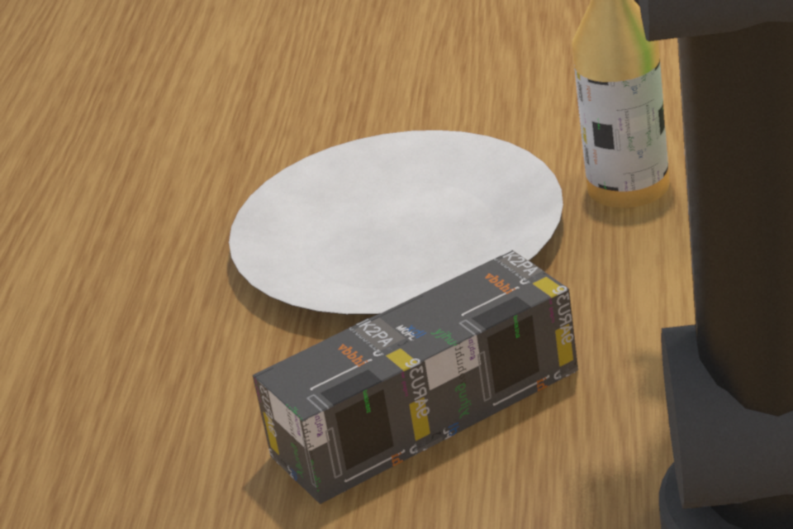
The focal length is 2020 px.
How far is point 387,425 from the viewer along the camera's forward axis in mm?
1321

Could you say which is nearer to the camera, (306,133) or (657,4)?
(657,4)

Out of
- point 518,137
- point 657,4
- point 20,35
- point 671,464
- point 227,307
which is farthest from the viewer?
point 20,35

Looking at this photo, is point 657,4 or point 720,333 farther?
point 720,333

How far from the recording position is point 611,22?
1.491 m

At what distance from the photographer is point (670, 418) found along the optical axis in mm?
1210

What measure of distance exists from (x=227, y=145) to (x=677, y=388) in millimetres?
694

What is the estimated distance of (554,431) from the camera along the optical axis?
134.7 centimetres

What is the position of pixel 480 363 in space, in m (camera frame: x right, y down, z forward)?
(0.056, 0.066, 1.344)

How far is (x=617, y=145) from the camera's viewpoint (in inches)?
60.42

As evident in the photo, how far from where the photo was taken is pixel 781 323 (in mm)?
1086

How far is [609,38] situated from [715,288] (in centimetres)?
44.3

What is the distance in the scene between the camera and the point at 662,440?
132.3cm

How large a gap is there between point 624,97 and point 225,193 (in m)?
0.356

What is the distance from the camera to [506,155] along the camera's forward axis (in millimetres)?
1621

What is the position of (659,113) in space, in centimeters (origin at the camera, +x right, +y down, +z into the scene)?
(20.0, -11.5, 153.7)

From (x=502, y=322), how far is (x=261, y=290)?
0.871ft
